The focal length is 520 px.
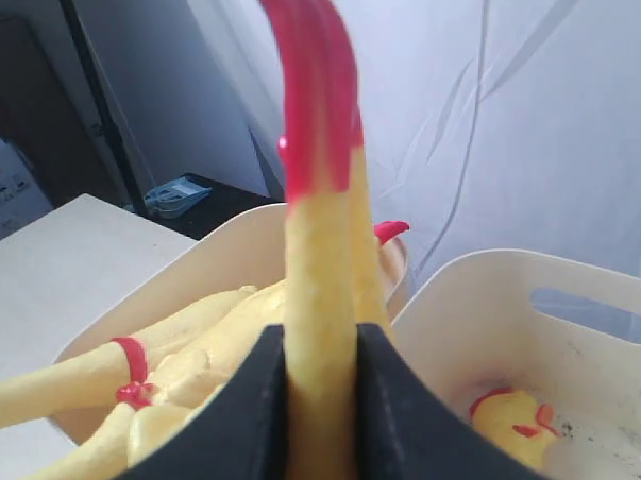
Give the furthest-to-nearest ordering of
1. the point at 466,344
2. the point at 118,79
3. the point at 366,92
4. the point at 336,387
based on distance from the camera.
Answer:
the point at 118,79
the point at 366,92
the point at 466,344
the point at 336,387

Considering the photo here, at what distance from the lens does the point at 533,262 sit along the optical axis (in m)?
0.365

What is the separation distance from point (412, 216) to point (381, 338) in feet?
1.724

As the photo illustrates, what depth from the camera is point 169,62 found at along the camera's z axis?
112.2cm

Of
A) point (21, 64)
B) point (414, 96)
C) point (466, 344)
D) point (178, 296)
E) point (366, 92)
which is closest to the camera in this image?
point (466, 344)

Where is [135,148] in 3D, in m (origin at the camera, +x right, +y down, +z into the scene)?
(-0.547, -0.273, 1.549)

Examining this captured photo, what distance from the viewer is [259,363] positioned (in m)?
0.097

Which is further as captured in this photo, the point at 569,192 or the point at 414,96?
the point at 414,96

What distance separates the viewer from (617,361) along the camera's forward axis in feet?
1.183

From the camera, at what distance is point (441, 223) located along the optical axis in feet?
1.951

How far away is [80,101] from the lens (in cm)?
165.4

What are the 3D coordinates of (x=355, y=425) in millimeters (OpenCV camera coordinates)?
(7, 34, 99)

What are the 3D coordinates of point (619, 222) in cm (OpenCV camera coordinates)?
(25.5, -1.5, 45.0)

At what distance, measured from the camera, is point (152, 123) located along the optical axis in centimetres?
135.3

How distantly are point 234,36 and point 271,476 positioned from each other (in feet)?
2.514

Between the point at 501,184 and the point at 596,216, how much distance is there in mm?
88

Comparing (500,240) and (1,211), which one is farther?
(1,211)

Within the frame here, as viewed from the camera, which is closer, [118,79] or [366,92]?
[366,92]

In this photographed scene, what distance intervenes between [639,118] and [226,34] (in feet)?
1.944

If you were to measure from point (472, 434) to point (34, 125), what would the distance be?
180.8 centimetres

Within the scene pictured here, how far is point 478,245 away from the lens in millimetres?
573

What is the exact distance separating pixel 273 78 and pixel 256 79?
8.1cm

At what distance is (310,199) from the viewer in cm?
9.9
